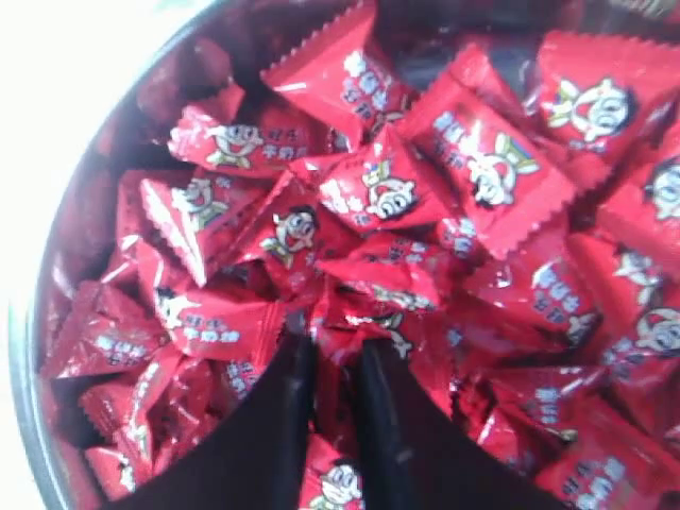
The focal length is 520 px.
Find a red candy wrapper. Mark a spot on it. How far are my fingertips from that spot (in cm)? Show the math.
Where the fingertips would meet: at (335, 371), depth ≈ 12.0 cm
Red candy wrapper: at (511, 190), depth ≈ 11.1 cm
Forward = object depth - fingertip depth = 11.1 - 12.0 = -0.9 cm
Right of the fingertips ≈ 3.7 cm
Down from the fingertips ≈ -4.1 cm
Total distance = sqrt(forward^2 + right^2 + down^2) = sqrt((-0.9)^2 + 3.7^2 + (-4.1)^2) = 5.6 cm
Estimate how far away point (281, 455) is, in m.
0.071
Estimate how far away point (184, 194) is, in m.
0.128
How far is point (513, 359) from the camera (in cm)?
13.2
